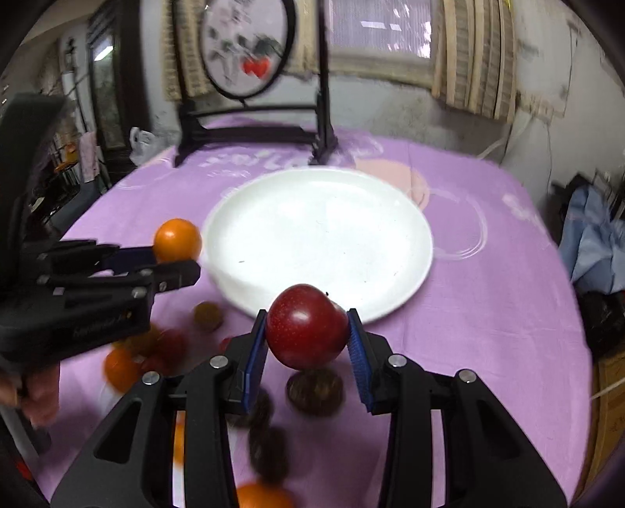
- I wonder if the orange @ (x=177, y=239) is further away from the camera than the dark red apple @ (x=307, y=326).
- yes
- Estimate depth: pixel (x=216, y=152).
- about 489 millimetres
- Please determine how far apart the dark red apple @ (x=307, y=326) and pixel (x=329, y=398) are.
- about 93 millimetres
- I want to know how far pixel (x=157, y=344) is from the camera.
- about 172 millimetres
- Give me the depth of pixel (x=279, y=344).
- about 96 millimetres
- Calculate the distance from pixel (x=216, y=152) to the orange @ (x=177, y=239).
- about 432 millimetres
